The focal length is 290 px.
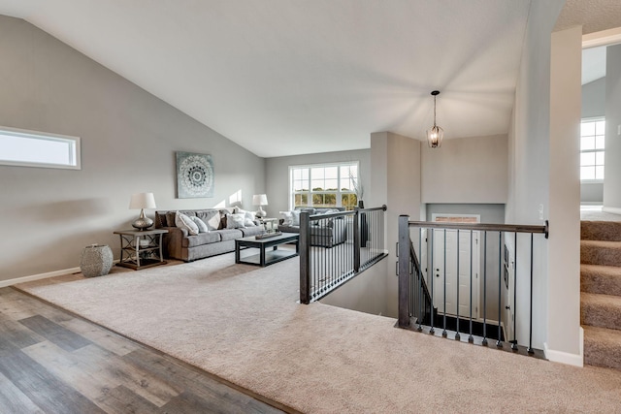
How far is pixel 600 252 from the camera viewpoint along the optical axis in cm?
233

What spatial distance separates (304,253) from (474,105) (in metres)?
3.82

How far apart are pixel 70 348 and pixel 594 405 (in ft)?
11.6

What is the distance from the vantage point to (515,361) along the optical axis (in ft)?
6.64

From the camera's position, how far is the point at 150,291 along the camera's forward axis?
3758mm

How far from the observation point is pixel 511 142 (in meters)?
4.79

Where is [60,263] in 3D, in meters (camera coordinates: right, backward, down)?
(-3.97, -4.66, 0.89)

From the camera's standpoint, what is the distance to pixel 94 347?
2365 mm

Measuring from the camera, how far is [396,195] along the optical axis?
596cm

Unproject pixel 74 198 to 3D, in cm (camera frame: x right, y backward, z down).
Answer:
(-384, -478, -14)

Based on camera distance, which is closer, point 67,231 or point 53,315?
point 53,315

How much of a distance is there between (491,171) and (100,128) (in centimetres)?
740

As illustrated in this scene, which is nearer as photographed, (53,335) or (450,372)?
(450,372)

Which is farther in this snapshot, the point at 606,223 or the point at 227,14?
the point at 227,14

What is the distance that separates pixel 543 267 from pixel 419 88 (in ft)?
10.2

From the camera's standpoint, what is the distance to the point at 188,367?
6.78 ft

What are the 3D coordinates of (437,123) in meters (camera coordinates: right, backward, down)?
(2.40, -5.57, -1.58)

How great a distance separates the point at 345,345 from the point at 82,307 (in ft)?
9.48

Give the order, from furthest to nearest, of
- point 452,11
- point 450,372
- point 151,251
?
1. point 151,251
2. point 452,11
3. point 450,372

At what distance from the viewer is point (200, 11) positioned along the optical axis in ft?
11.6

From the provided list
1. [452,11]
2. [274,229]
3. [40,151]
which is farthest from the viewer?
[274,229]

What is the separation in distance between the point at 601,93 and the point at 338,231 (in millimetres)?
5572

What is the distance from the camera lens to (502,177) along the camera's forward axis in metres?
5.92
